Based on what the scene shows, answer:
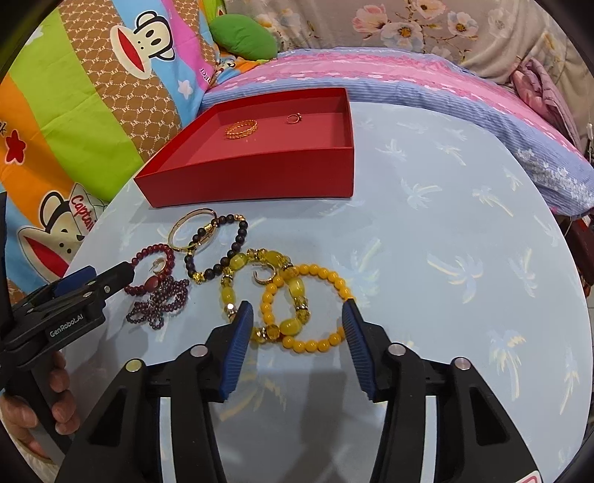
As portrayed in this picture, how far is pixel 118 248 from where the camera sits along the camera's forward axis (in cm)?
21.8

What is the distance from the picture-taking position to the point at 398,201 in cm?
19.4

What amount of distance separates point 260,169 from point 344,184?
0.07 m

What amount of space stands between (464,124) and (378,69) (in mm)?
357

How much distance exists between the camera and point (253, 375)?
0.413 feet

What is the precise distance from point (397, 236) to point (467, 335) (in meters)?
0.09

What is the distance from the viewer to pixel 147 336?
149mm

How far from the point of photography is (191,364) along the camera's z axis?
65mm

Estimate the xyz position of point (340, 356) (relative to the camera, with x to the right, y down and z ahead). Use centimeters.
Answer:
(2.5, 6.4, 12.6)

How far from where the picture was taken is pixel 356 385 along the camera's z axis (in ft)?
0.37

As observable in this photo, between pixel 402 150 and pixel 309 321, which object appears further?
pixel 402 150

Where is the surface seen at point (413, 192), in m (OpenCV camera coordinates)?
(0.112, -0.056, 0.199)

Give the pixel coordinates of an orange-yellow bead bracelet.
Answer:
(316,308)

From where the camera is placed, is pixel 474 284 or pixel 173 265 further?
pixel 173 265

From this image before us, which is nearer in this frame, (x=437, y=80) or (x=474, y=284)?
(x=474, y=284)

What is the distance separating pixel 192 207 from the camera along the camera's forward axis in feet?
0.77

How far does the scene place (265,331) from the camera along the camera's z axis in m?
0.14

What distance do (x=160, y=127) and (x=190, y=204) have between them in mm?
299

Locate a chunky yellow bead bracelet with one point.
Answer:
(267, 293)
